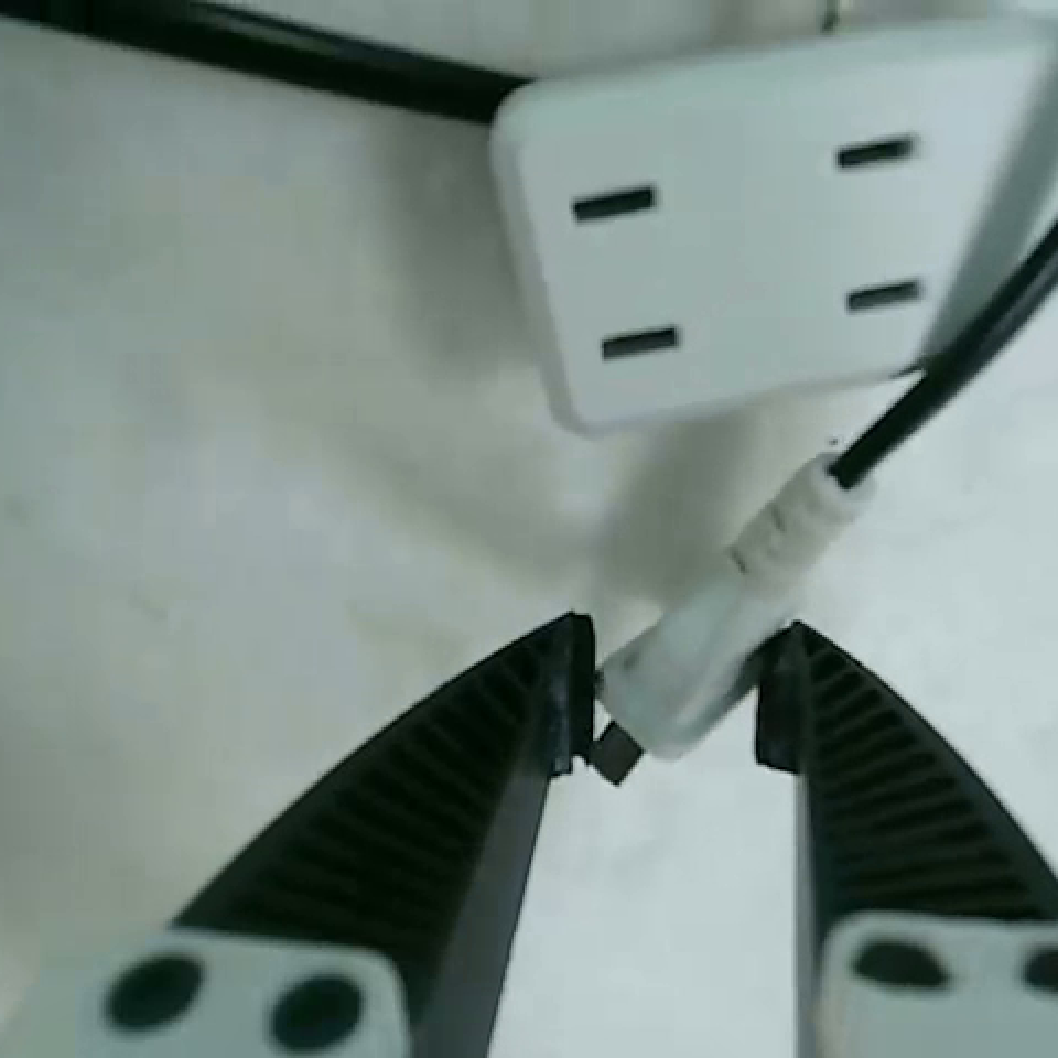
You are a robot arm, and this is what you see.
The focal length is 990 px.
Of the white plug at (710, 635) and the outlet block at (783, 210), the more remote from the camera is the white plug.
